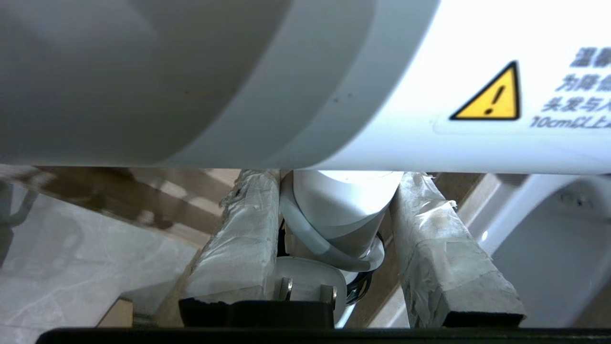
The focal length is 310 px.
**Question:** how far is the spot at pixel column 159, row 255 from the spot at pixel column 15, row 280 in real life
In inches, please.
**Answer:** 13.6 inches

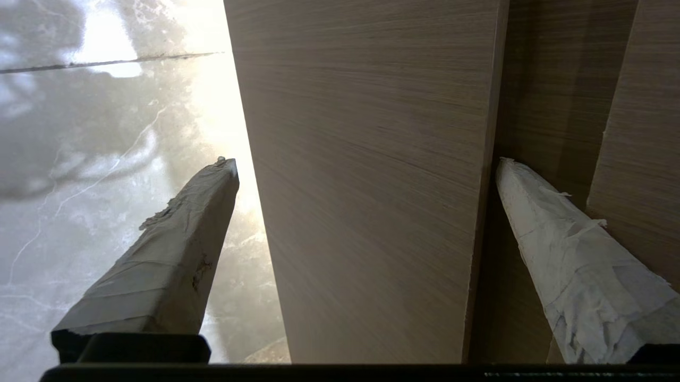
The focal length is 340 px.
**Question:** how far is the spot at pixel column 393, row 95 from the drawer seen at column 361, row 238 in real life
In inches, please.
**Answer:** 3.6 inches

